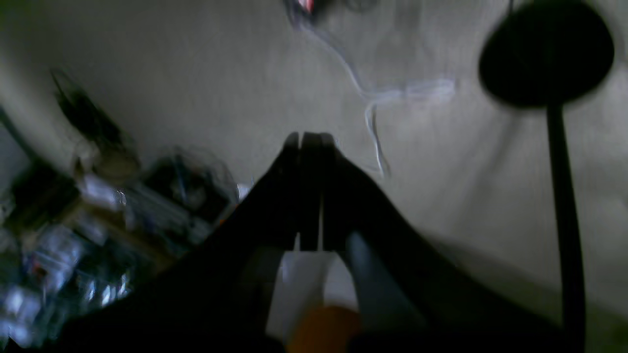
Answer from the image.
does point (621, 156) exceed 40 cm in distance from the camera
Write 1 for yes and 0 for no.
1
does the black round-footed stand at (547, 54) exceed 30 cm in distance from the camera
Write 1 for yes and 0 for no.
1
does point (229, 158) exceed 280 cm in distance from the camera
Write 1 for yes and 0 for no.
0
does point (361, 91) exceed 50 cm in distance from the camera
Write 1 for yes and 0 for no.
1
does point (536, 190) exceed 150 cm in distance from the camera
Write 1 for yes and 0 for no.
0
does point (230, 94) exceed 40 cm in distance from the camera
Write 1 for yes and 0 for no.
1
